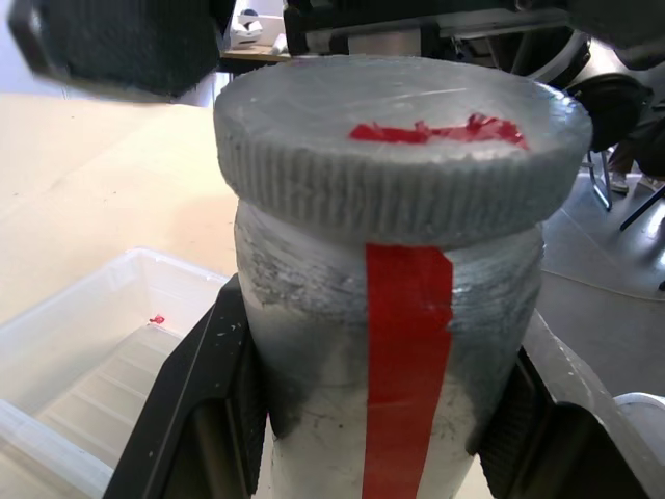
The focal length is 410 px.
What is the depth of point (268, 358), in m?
0.063
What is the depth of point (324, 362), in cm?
5.7
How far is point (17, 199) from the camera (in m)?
0.423
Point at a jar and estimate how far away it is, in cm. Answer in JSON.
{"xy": [395, 386], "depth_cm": 5.7}
